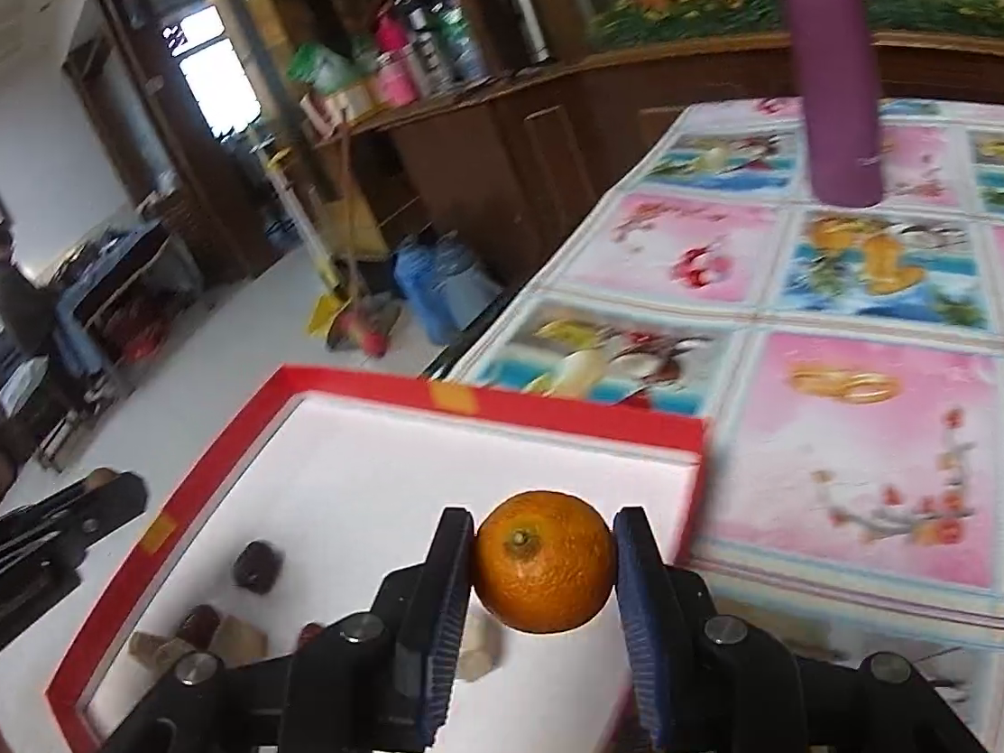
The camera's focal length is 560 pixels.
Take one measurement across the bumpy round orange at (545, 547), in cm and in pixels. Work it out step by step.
Real span ~ 3.0 cm
Endpoints: (545, 490), (545, 634)
Apparent span = 634 - 490 = 144 px
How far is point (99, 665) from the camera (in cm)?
20.6
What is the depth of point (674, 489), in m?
0.220
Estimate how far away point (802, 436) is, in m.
0.225
